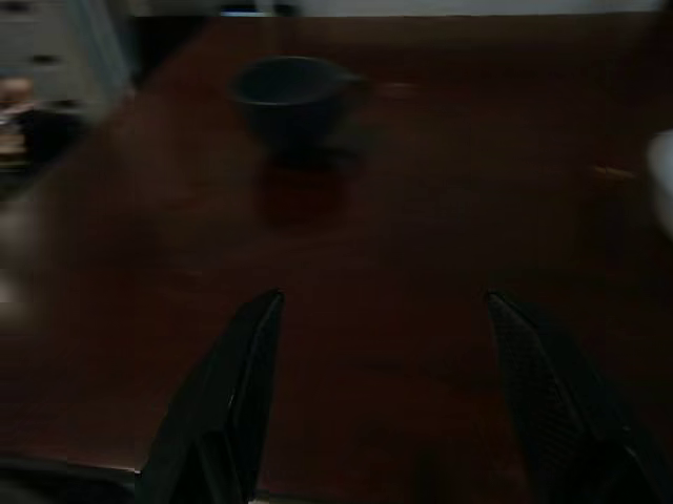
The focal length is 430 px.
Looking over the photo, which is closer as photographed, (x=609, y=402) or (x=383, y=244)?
(x=609, y=402)

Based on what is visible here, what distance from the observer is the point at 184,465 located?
0.199 feet

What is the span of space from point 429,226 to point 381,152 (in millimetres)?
109

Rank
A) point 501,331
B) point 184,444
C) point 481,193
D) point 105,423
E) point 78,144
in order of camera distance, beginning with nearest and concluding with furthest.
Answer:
point 184,444 < point 501,331 < point 105,423 < point 481,193 < point 78,144

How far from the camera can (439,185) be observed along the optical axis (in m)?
0.345

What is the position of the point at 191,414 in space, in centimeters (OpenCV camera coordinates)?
(-2.3, 2.7, 6.8)

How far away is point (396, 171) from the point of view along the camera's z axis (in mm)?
363

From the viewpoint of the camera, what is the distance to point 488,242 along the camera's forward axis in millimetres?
293

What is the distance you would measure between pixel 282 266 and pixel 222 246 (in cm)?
4.9

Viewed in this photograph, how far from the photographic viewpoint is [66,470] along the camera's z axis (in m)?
0.198

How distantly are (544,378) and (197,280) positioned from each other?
0.238m

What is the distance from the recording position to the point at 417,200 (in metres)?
0.333

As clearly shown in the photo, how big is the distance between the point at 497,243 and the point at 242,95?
0.776 ft

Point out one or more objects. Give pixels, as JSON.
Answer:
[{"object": "cup", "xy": [289, 100]}]

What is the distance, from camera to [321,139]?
36.0 cm

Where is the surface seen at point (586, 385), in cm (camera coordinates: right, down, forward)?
(4.2, 2.3, 7.2)

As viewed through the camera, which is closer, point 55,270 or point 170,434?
point 170,434

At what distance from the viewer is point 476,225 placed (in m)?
0.307
